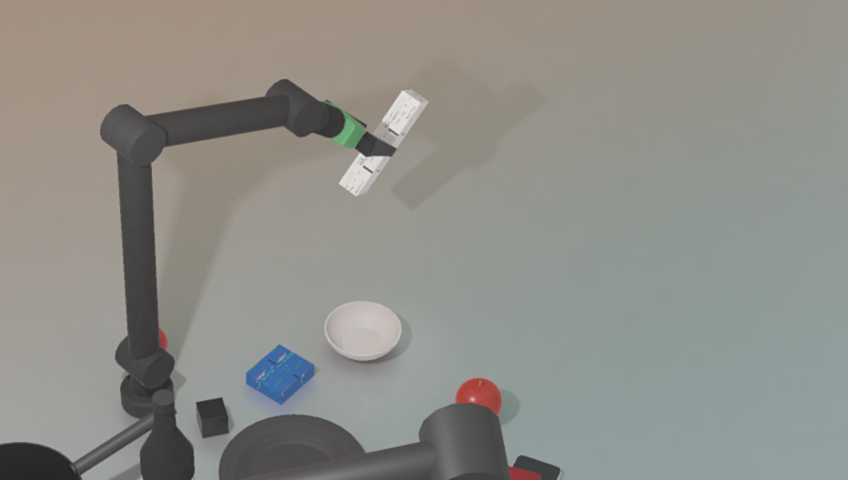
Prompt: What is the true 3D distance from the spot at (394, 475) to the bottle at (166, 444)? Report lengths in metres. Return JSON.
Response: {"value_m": 0.46}

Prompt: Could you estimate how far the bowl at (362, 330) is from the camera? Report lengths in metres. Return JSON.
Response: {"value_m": 3.33}

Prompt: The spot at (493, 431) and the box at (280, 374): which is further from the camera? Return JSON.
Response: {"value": "box at (280, 374)"}

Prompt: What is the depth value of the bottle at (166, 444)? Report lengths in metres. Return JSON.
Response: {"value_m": 2.84}

